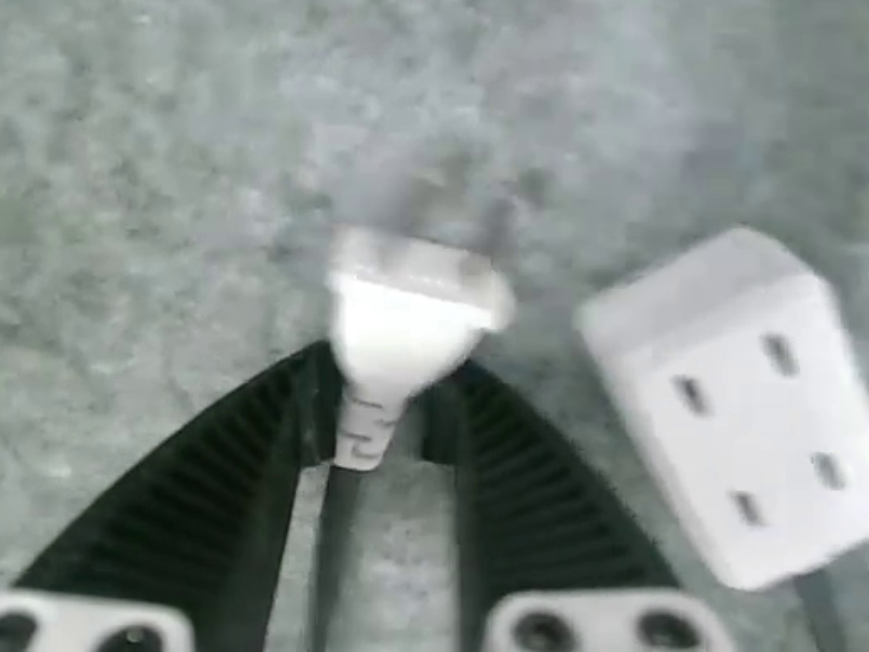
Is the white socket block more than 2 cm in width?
Yes

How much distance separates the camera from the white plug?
10.3 cm

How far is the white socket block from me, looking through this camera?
10.1 cm

